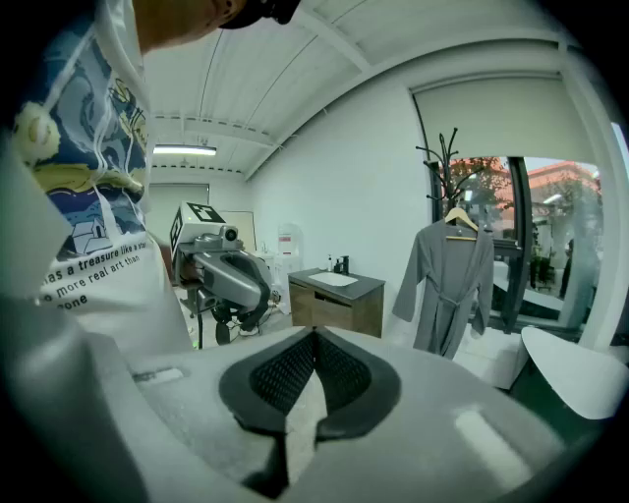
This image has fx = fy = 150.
viewer distance to the surface at (x=318, y=238) (m) = 1.69
viewer distance to the surface at (x=348, y=220) (m) = 1.37
viewer distance to the surface at (x=388, y=302) (m) = 1.13
